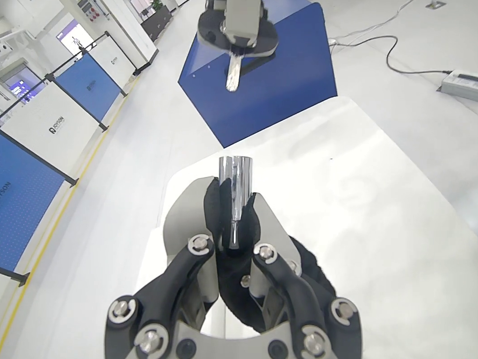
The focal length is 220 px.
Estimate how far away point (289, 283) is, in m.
0.079
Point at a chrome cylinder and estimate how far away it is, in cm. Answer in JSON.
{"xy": [236, 181], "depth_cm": 12.2}
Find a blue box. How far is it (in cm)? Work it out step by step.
Location: (274, 91)
Edge pixels: (199, 112), (325, 25)
Apparent size = √((325 − 199)² + (112 − 25)²) = 153 px
Actual size ≈ 40.7 cm
Depth = focal length × actual size / apparent size = 220 × 40.7 / 153 = 58.5 cm
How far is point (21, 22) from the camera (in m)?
4.110
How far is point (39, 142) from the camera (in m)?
2.890
